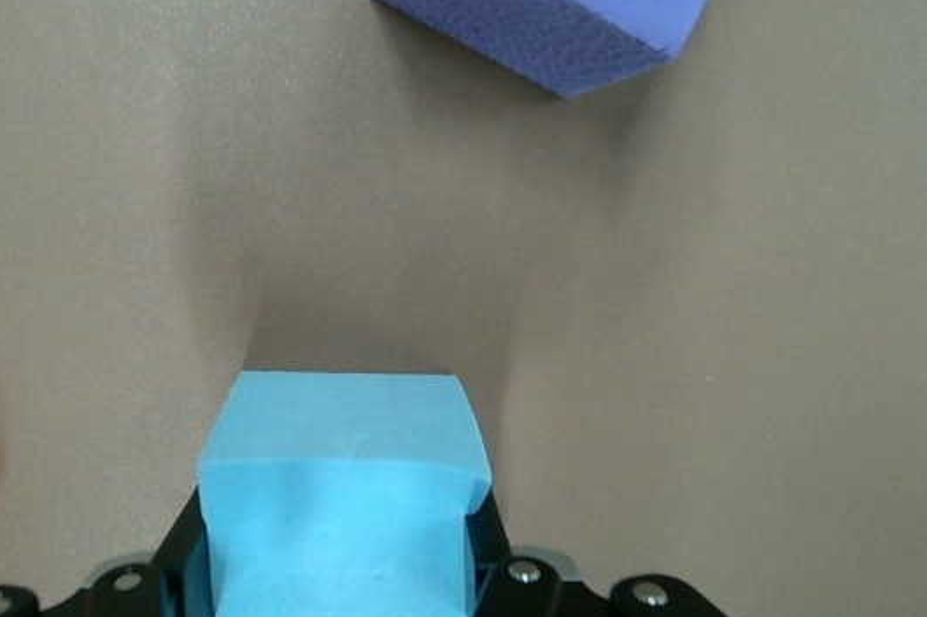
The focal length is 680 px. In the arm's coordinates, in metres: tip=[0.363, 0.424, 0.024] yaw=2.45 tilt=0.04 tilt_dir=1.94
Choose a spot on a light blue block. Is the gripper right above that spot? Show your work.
Light blue block: at (344, 531)
Going straight down, the gripper lands at: (343, 510)
Offset right in the picture ~ 0.001 m
Offset up in the picture ~ 0.014 m, after correcting for the viewing angle (in raw pixels, the point is below the landing spot)
Picture right, in the arm's axes = (cos(yaw), sin(yaw)) = (cos(2.45), sin(2.45)) = (-0.770, 0.638)
Picture up, in the arm's axes = (-sin(yaw), cos(yaw)) = (-0.638, -0.770)
Move = offset right * picture right + offset up * picture up = 0.001 * (-0.770, 0.638) + 0.014 * (-0.638, -0.770) = (-0.010, -0.010) m
New position = tip + move = (0.363, 0.424) + (-0.010, -0.010) = (0.353, 0.414) m
Distance to move = sqrt((-0.010)**2 + (-0.010)**2) = 0.014 m
Lined up (within 0.02 m)? 0.014 < 0.02, so yes
